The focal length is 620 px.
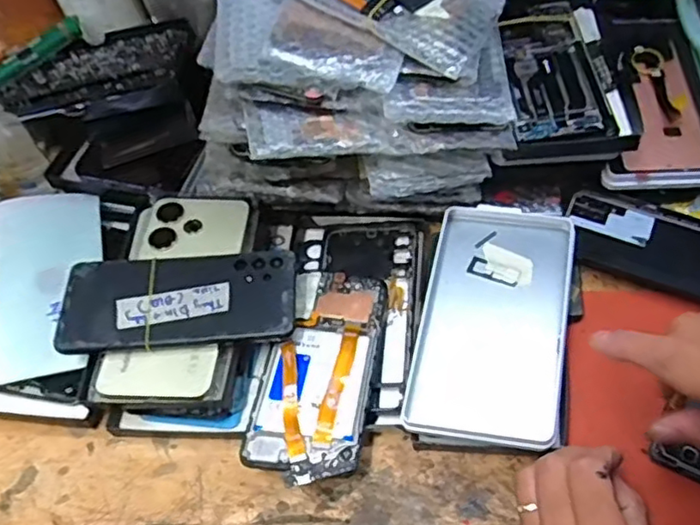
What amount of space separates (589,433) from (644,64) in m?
0.331

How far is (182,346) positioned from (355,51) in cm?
22.6

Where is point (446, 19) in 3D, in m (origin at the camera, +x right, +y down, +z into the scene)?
(0.065, -0.155, 0.416)

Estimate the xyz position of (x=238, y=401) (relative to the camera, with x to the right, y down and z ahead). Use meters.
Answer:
(-0.076, 0.100, 0.447)

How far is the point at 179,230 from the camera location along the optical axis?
0.503 m

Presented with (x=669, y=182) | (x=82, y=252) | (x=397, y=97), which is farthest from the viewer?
(x=82, y=252)

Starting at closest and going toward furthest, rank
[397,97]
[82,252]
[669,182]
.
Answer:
1. [397,97]
2. [669,182]
3. [82,252]

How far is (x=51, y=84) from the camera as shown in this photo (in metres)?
0.605

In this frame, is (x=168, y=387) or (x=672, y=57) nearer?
(x=168, y=387)

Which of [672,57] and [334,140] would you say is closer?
[334,140]

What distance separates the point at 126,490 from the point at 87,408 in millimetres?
63

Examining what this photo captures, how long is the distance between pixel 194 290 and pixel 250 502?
151 mm

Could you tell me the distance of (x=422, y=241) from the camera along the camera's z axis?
49.8 centimetres

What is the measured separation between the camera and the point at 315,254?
51.3cm

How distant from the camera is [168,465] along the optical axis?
0.430 meters

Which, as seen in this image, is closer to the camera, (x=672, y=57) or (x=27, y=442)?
(x=27, y=442)

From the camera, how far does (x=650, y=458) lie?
36.9 cm

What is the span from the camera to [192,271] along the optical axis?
0.469 m

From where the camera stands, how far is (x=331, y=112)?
0.442 meters

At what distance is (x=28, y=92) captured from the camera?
0.606 m

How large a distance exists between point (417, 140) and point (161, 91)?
0.251 meters

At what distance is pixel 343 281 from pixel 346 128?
0.369 ft

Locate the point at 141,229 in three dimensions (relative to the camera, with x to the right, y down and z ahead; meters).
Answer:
(-0.154, -0.022, 0.508)
